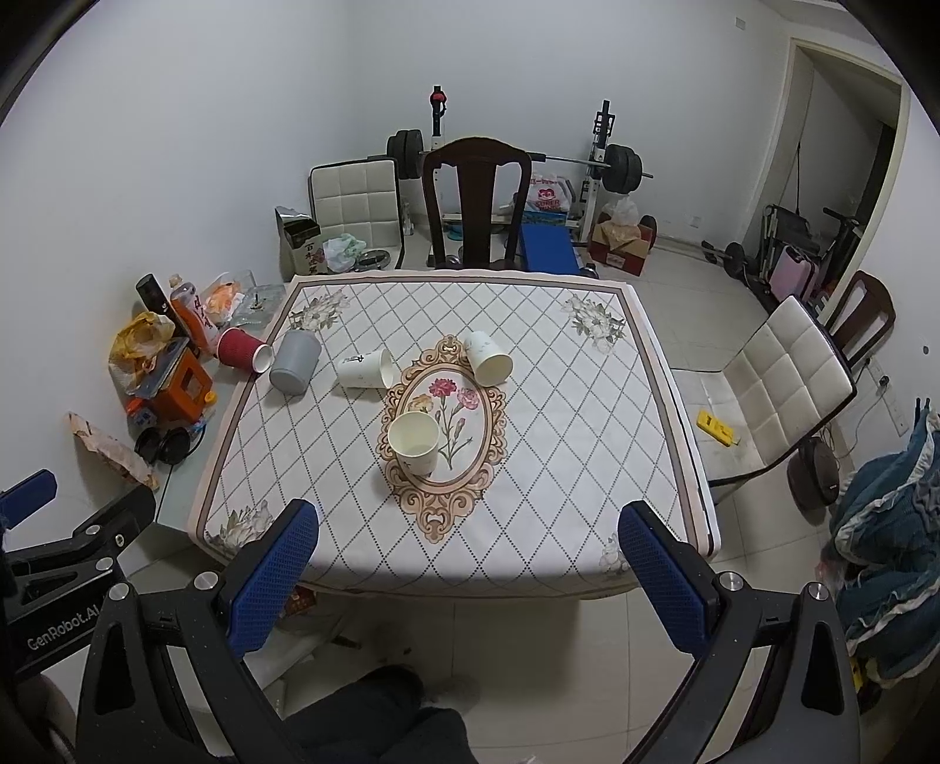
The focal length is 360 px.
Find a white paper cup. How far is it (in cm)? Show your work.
Location: (413, 442)
Opposite edges: (395, 455), (439, 433)
Apparent size = sqrt((439 - 395)^2 + (455 - 433)^2) = 49 px
True size ≈ 7.0 cm
Depth = focal length * true size / apparent size = 360 * 7.0 / 49 = 51.4 cm
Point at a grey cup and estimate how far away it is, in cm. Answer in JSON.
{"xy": [295, 360], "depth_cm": 61.4}
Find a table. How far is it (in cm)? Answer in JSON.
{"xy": [564, 447], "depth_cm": 58.7}
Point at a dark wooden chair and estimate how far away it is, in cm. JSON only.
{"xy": [477, 200], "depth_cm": 126.3}
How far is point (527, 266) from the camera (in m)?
1.763
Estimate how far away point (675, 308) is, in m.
1.945
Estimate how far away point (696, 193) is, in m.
2.014
